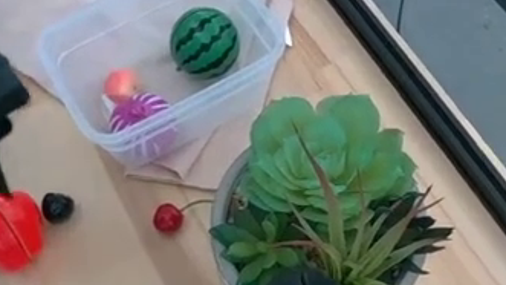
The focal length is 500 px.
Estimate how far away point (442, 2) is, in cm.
153.3
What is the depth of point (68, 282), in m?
0.40
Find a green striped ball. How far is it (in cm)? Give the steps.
Location: (204, 40)
Edges: (170, 42), (239, 42)
Size in pixels = 239 - 170 = 69 px
Physical size ≈ 5.8 cm
Distance from the camera = focal length · physical size / size in pixels = 500 · 5.8 / 69 = 42.0 cm
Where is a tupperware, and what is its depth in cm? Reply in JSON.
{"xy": [162, 52], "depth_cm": 47.0}
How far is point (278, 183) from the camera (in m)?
0.27
